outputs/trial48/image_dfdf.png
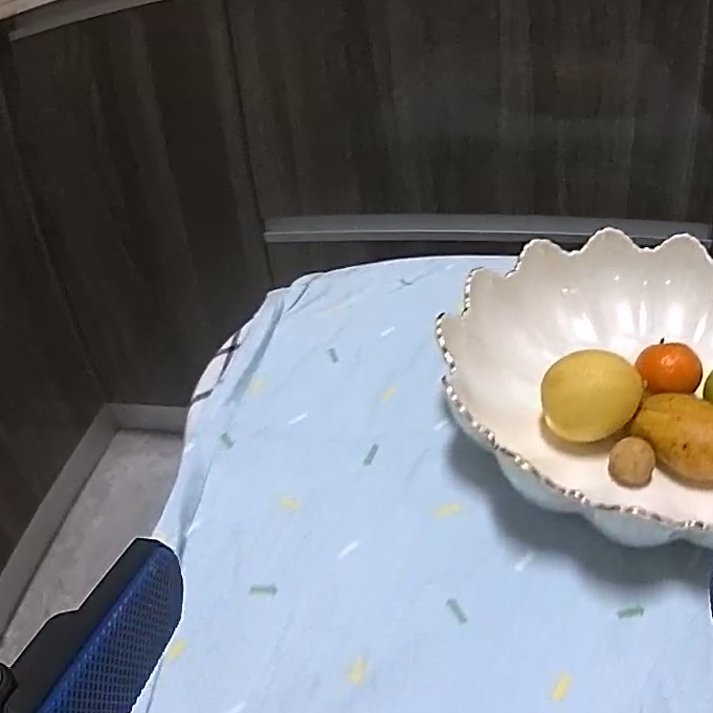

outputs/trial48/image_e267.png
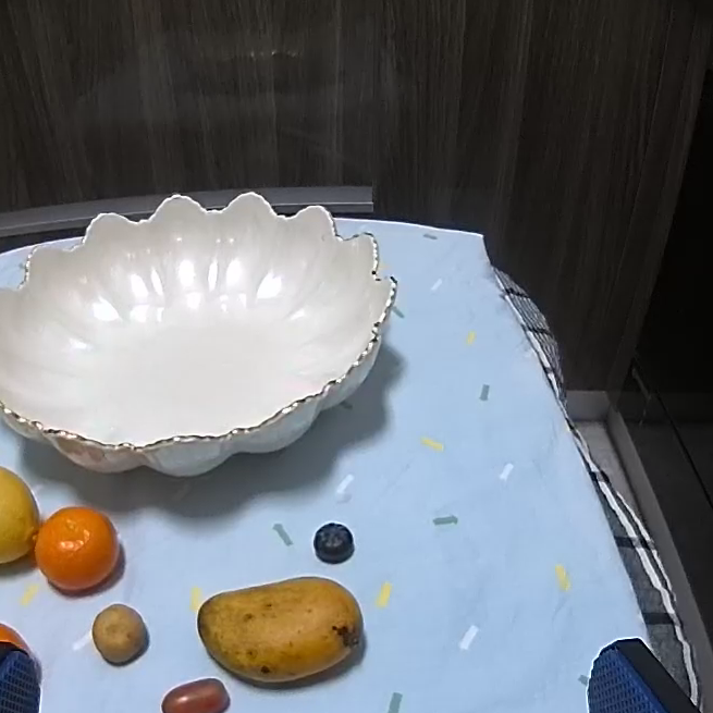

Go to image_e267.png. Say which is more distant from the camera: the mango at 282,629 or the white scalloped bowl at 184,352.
white scalloped bowl

